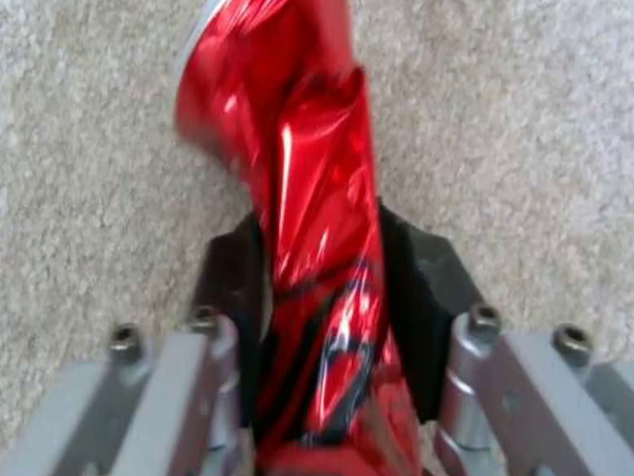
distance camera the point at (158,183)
133 mm

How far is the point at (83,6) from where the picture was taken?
138 mm

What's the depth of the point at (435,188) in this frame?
151 mm

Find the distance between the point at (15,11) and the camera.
135 mm

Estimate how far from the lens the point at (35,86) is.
133 mm

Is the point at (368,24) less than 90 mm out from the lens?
no

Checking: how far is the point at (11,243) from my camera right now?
125 mm

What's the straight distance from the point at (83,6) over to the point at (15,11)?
25 mm

